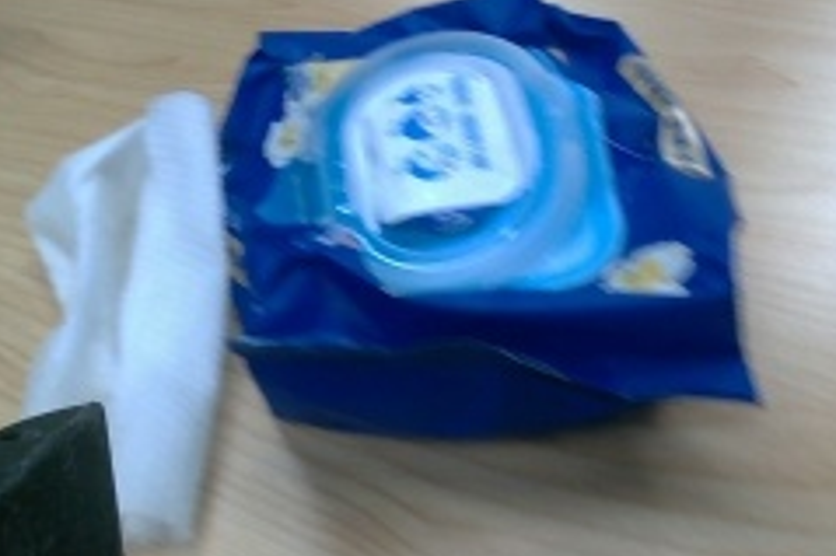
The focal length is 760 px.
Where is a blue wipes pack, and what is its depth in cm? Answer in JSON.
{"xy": [480, 208], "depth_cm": 20.1}
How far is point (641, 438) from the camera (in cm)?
19.2
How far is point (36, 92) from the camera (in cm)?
33.7
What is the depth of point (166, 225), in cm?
22.7
